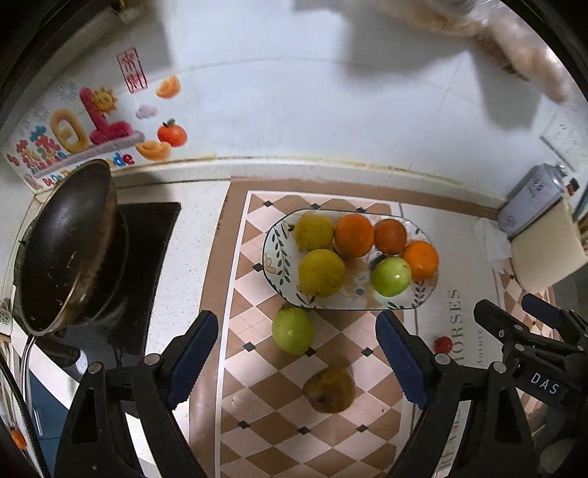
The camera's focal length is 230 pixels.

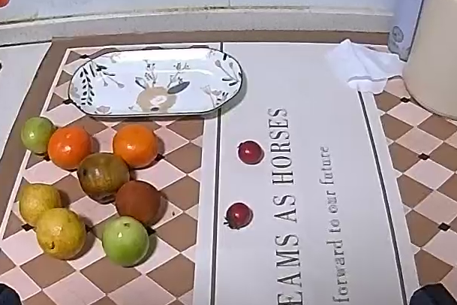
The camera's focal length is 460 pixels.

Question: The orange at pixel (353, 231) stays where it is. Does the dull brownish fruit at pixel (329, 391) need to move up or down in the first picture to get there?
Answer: Up

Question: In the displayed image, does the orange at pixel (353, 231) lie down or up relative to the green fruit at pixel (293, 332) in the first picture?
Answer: Up

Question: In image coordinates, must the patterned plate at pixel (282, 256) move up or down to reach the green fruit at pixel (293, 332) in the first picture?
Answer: Down

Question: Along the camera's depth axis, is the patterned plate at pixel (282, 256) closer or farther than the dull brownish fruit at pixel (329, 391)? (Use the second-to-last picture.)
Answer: Farther

